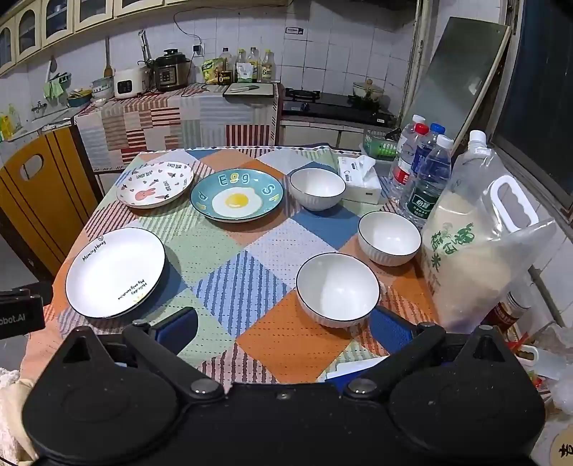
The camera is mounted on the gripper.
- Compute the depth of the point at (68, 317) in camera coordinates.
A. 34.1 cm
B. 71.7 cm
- A. 34.1 cm
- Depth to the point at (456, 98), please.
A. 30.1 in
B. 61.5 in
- A. 30.1 in
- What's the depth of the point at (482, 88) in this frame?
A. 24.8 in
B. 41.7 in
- A. 24.8 in
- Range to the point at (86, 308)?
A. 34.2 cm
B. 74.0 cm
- A. 34.2 cm
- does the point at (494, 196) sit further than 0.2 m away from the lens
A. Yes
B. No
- A. Yes
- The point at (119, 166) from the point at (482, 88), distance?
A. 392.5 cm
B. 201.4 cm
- B. 201.4 cm
